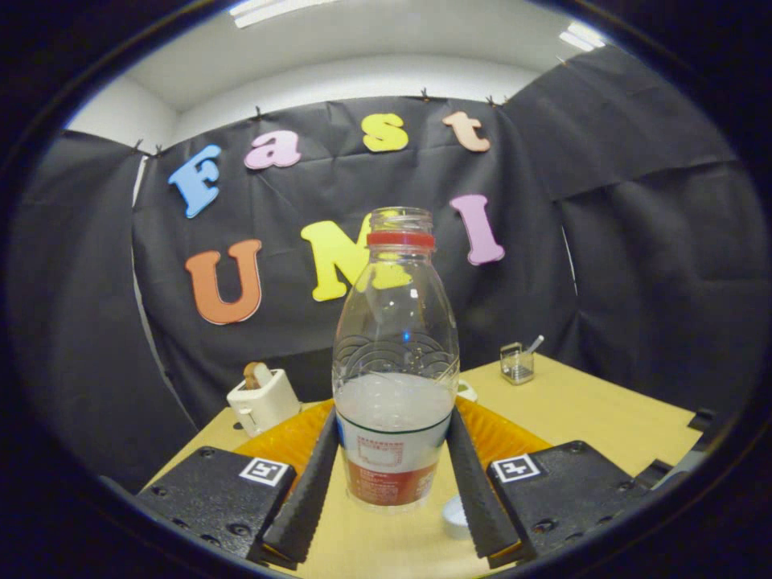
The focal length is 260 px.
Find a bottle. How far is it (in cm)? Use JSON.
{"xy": [394, 351], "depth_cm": 10.0}
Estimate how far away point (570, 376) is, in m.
0.573
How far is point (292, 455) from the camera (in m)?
0.083
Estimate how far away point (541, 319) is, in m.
0.935
